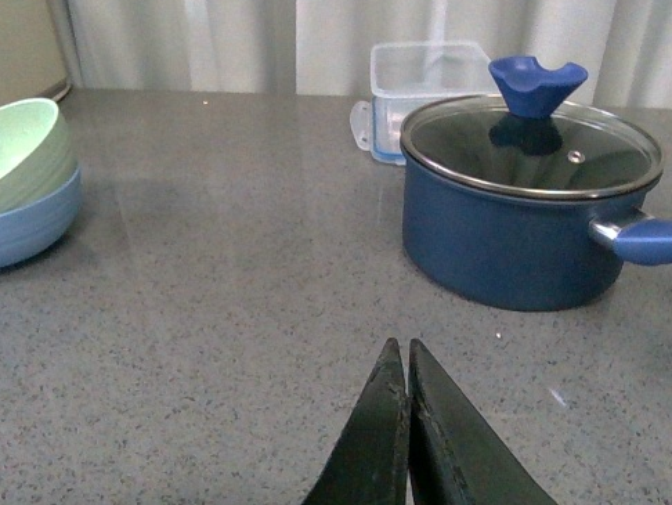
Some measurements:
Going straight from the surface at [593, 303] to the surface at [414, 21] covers 45.6 cm.
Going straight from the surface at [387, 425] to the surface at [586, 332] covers 28.4 cm.
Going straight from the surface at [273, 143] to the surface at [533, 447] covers 41.4 cm.
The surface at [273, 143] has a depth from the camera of 57.9 cm.
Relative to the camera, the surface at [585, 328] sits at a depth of 32.5 cm.
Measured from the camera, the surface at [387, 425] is 7.7 cm away.
